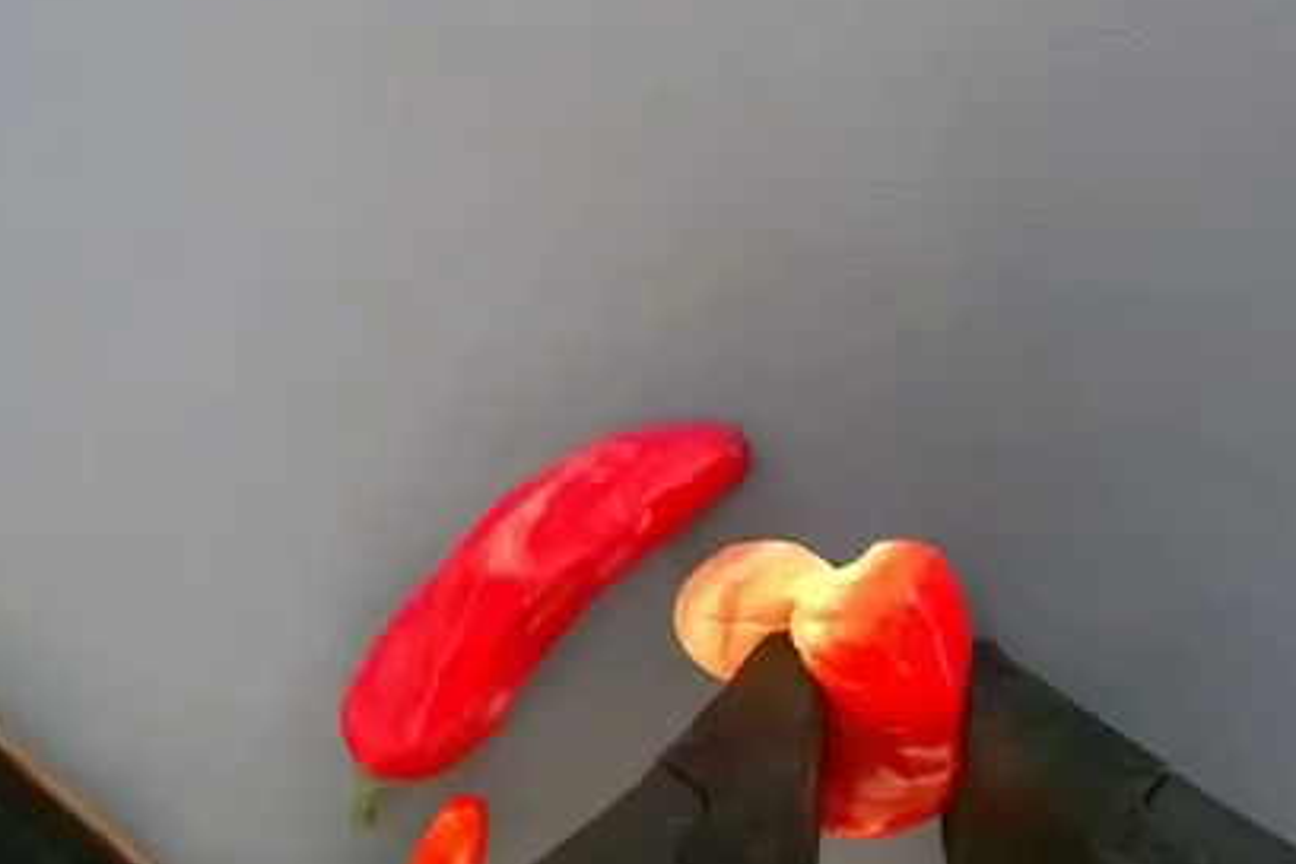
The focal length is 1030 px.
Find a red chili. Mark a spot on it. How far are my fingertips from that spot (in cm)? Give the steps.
Where the fingertips would meet: at (848, 685), depth ≈ 11.0 cm
Red chili: at (598, 509), depth ≈ 11.1 cm
Forward = object depth − fingertip depth = 11.1 − 11.0 = 0.1 cm
Right of the fingertips ≈ -2.7 cm
Down from the fingertips ≈ -1.9 cm
Straight-line distance = √(forward² + right² + down²) = √(0.1² + (-2.7)² + (-1.9)²) = 3.3 cm
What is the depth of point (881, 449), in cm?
10.8
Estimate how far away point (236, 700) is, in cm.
14.0
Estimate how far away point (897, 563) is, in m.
0.101
